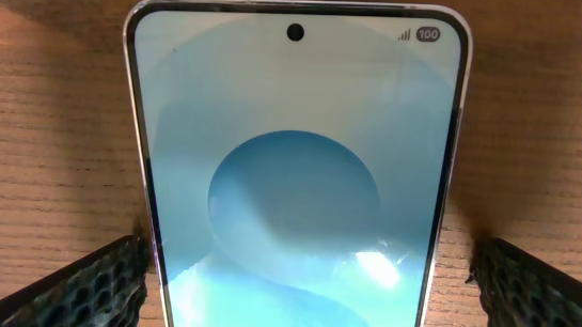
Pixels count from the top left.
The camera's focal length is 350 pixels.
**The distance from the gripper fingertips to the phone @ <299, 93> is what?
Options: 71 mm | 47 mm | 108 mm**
47 mm

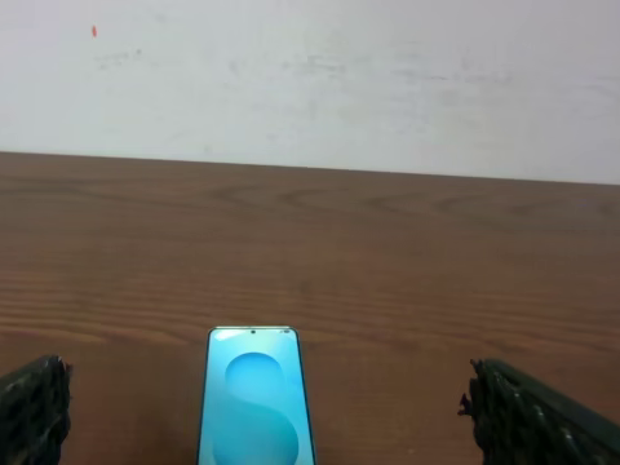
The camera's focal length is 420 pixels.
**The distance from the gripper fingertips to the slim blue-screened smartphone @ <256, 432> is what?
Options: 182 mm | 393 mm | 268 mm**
182 mm

